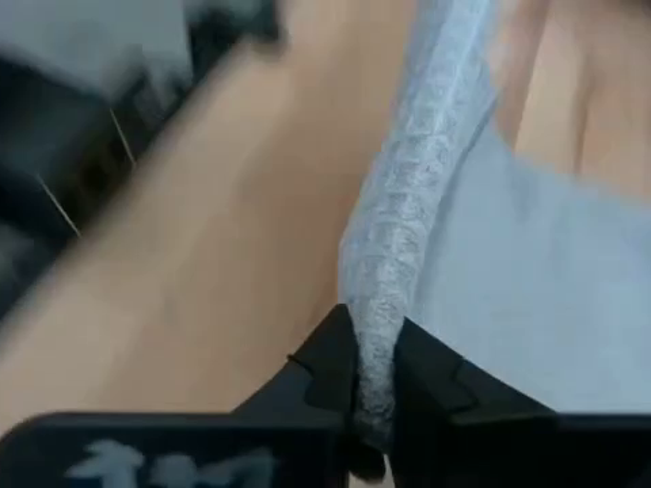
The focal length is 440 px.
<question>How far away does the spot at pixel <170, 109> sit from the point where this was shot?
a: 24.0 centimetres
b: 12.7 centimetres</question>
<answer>a</answer>
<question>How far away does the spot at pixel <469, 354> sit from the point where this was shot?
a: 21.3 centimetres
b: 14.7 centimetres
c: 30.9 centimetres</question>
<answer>a</answer>
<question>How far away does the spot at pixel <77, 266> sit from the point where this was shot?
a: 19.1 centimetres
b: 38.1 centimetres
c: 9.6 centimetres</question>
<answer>a</answer>
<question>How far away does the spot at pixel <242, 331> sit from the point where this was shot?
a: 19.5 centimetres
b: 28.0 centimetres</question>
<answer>a</answer>
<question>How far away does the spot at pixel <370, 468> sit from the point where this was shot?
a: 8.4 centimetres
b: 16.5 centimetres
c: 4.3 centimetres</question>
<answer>a</answer>
